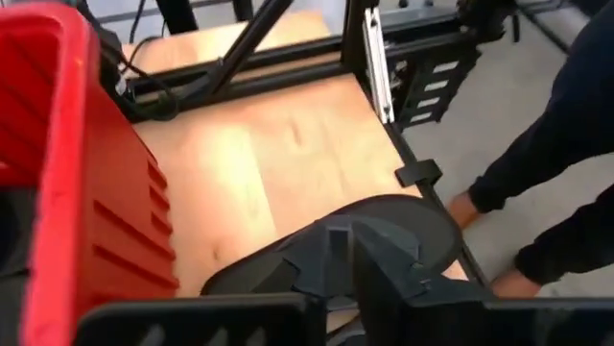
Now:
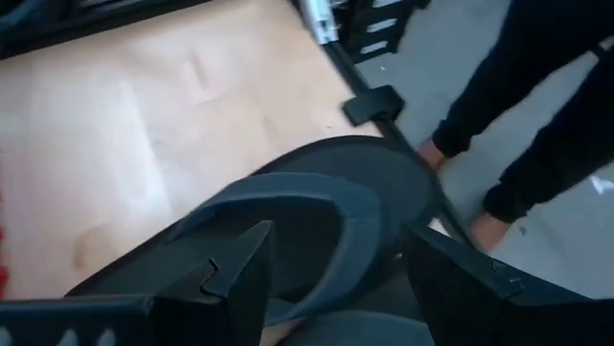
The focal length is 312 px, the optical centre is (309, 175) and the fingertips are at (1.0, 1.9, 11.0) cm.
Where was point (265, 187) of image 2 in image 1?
[340, 223]
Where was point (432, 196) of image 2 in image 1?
[454, 243]
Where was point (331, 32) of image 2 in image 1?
[391, 114]
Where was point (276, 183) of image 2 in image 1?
[348, 221]
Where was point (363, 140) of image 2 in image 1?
[408, 199]
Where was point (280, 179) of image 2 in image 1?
[351, 219]
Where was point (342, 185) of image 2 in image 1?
[393, 227]
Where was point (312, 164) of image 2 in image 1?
[372, 212]
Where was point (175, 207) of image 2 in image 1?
[278, 229]
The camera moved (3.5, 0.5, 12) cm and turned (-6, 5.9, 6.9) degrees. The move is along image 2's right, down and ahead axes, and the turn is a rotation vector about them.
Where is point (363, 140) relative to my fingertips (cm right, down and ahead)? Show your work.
Same point in image 1: (408, 199)
Lens distortion: small
With the camera's turn undone = (408, 199) rotated by (6, -5.9, -6.9) degrees = (374, 156)
Parallax in y = 156 - 140 = 16 px
Pixels from centre = 156 - 175 = -19 px
Depth = (focal length · move down - pixels from centre · move ahead) / parallax = (312 · 0.5 - (-19) · 12) / 16 = (156 - (-228)) / 16 = 384 / 16 = 24.0 cm
Right of the camera = (x - centre x) · depth / focal length = (363 - 309) · 24.0 / 312 = 4.2 cm
Down from the camera = (y - centre y) · depth / focal length = (140 - 175) · 24.0 / 312 = -2.7 cm
From the fingertips = (right, down, depth) - fingertips = (4.2, -2.7, 24.0) - (1.0, 1.9, 11.0) = (3.2, -4.6, 13.0) cm
Between the fingers? no
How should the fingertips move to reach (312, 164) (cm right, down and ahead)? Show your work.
Same point in image 1: (372, 212)
Lens distortion: small
With the camera's turn undone = (372, 212) rotated by (6, -5.9, -6.9) degrees = (341, 173)
Parallax in x = 341 - 312 = 29 px
Pixels from centre = 341 - 309 = 32 px
Depth = (focal length · move right - pixels from centre · move ahead) / parallax = (312 · 3.5 - 32 · 12) / 29 = (1092 - 384) / 29 = 708 / 29 = 24.4 cm
Right of the camera = (x - centre x) · depth / focal length = (312 - 309) · 24.4 / 312 = 0.2 cm
Down from the camera = (y - centre y) · depth / focal length = (164 - 175) · 24.4 / 312 = -0.9 cm
From the fingertips = (right, down, depth) - fingertips = (0.2, -0.9, 24.4) - (1.0, 1.9, 11.0) = (-0.8, -2.8, 13.4) cm
Between the fingers? no
